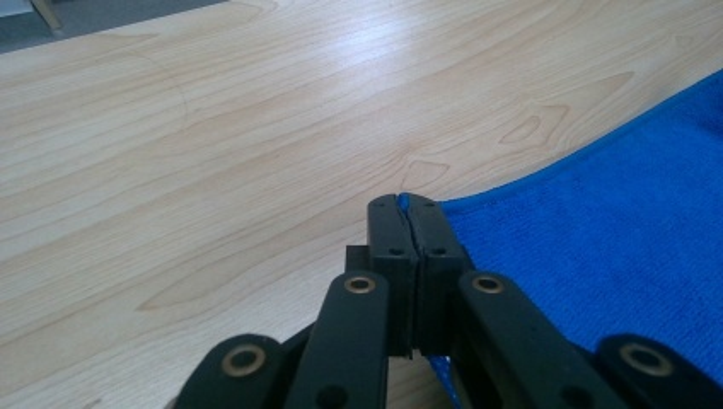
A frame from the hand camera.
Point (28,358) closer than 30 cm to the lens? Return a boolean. True
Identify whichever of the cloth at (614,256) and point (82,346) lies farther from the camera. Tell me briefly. The cloth at (614,256) lies farther out.
